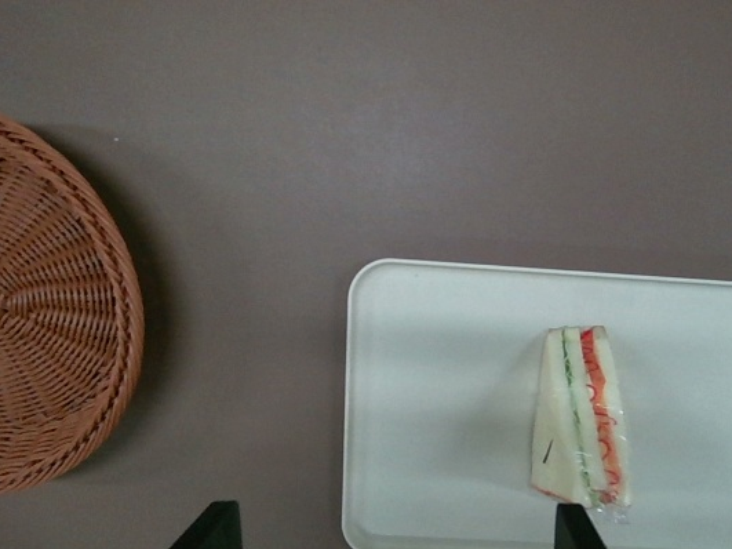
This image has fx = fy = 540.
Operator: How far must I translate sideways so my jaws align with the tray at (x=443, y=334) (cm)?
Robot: right: 1.5
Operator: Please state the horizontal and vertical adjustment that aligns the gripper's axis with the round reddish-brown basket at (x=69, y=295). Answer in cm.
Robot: left: 28.2, then up: 4.2
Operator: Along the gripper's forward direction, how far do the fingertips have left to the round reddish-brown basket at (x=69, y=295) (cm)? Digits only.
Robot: 27.0
